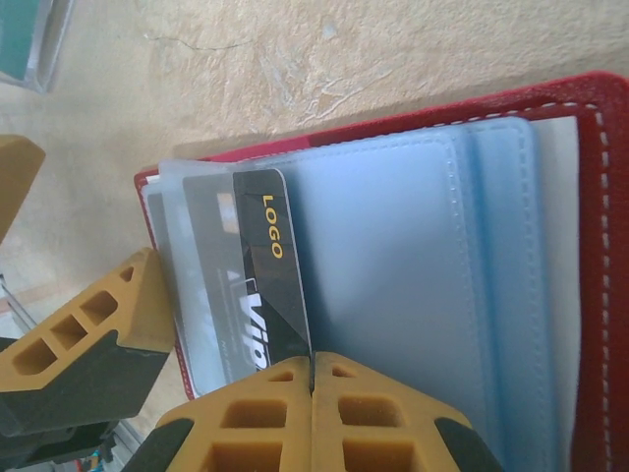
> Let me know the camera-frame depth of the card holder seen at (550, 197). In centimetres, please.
5.8 cm
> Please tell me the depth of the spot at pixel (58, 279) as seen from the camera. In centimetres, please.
32.4 cm
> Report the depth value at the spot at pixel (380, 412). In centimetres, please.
7.3 cm
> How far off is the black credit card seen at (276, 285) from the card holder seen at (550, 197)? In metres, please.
0.063 m
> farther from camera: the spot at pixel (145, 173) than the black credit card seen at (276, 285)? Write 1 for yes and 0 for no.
1
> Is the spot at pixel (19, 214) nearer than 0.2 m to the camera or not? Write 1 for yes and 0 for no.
0
